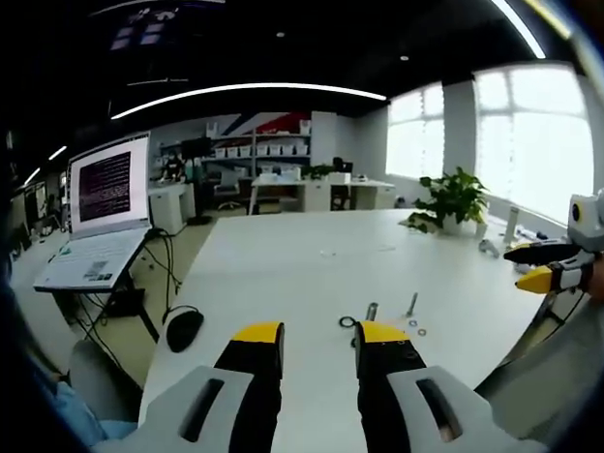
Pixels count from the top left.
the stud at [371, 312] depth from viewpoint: 33cm
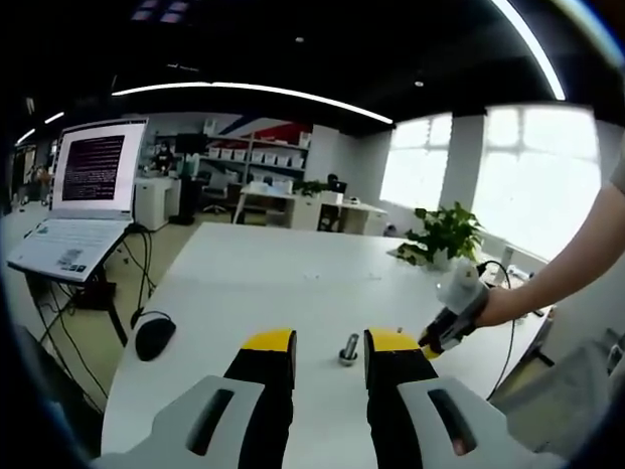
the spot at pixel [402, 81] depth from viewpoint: 264cm
